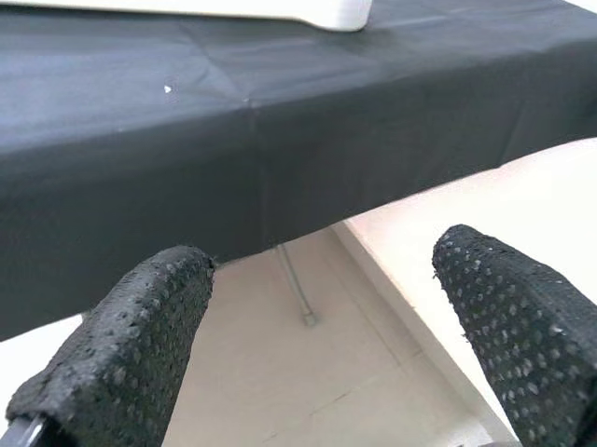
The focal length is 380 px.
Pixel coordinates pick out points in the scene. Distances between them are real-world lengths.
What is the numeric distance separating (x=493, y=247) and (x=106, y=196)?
0.693 feet

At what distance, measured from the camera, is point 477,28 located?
382 millimetres

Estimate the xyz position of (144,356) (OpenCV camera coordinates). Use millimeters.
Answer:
(-26, 23, 64)

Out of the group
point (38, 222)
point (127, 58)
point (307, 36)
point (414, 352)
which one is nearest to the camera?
point (38, 222)

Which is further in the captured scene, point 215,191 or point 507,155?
point 507,155

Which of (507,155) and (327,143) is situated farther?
(507,155)

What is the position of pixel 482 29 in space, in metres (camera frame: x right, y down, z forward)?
(0.182, -0.193, 0.381)

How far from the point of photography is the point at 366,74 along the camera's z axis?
11.52 inches

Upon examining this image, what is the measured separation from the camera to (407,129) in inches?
11.99

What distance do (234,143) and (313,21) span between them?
166mm

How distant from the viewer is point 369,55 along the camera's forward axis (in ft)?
1.028

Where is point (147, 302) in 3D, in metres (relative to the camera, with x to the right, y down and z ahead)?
(-0.027, 0.014, 0.068)

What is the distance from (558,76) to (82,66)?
1.314ft

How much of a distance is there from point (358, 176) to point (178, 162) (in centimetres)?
14.6

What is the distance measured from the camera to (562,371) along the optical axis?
6.1cm

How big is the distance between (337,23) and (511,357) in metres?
0.326

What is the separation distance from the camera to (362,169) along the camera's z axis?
31.0 centimetres

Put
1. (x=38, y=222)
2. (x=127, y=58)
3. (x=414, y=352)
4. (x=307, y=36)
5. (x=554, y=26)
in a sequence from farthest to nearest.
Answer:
(x=414, y=352), (x=554, y=26), (x=307, y=36), (x=127, y=58), (x=38, y=222)

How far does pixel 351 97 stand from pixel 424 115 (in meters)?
0.070

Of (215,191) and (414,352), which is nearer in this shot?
(215,191)

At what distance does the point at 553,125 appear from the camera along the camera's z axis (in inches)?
15.39

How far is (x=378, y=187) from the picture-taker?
1.100 ft

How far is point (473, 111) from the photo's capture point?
32.8cm
